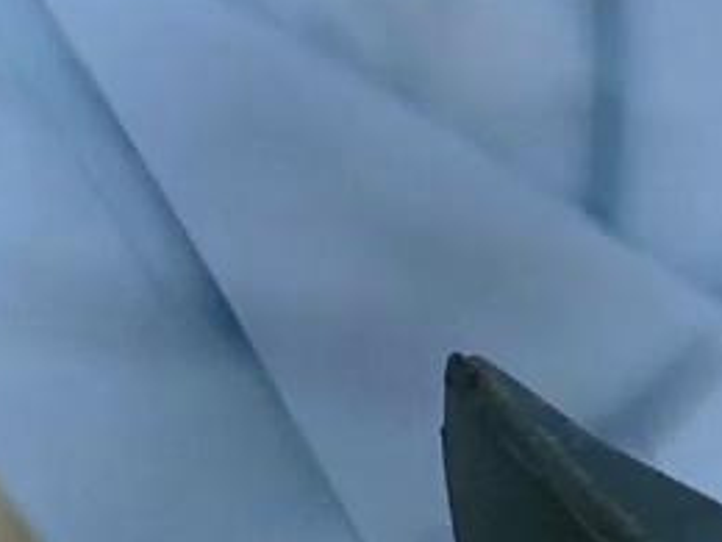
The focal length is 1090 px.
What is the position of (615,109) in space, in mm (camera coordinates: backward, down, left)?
(-257, -37, -58)

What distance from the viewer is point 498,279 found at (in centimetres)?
25.7

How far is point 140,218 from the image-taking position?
0.750 feet

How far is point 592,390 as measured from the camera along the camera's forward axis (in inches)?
10.60

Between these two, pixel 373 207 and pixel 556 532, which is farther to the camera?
pixel 373 207

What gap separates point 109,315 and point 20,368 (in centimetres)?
2.2

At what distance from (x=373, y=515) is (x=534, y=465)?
0.160 m

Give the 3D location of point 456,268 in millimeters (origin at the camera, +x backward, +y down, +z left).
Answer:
(-253, -1, -21)

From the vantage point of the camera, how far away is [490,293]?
25.7cm

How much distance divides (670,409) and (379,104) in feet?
0.352

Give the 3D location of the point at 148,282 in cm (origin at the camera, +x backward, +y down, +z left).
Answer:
(-23.2, 0.2, 4.6)

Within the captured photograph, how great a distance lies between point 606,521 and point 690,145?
0.623 ft

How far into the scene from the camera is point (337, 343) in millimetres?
247

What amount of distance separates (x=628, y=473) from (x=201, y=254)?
0.478ft

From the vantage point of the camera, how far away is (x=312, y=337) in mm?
245

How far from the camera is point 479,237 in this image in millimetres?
253

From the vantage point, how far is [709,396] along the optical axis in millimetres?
279

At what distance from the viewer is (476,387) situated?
13.1 centimetres
